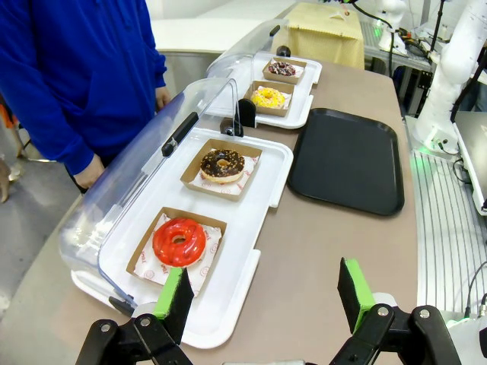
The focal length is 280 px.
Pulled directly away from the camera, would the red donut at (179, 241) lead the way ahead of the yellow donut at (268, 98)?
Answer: no
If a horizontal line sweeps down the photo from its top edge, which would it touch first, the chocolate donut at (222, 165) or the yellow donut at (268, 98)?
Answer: the yellow donut
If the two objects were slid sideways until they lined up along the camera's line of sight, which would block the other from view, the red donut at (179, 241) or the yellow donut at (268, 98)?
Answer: the red donut
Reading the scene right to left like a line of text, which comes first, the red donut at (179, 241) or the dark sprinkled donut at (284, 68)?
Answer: the dark sprinkled donut
